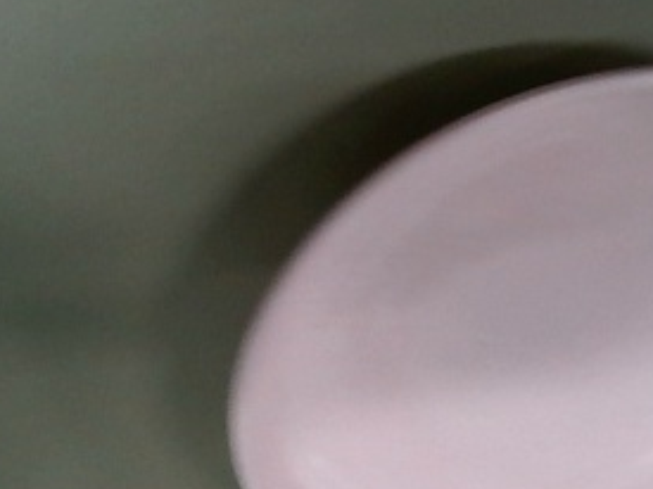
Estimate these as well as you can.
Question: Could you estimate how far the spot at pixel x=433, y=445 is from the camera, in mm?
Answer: around 269 millimeters

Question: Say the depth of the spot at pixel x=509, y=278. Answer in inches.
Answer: around 9.4 inches

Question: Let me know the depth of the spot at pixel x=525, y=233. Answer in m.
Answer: around 0.230 meters

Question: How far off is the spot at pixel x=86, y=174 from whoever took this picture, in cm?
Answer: around 21.7 centimeters

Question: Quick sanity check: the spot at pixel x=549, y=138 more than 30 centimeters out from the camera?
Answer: no

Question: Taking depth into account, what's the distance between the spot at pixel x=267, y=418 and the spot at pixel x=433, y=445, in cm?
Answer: around 5.6 centimeters

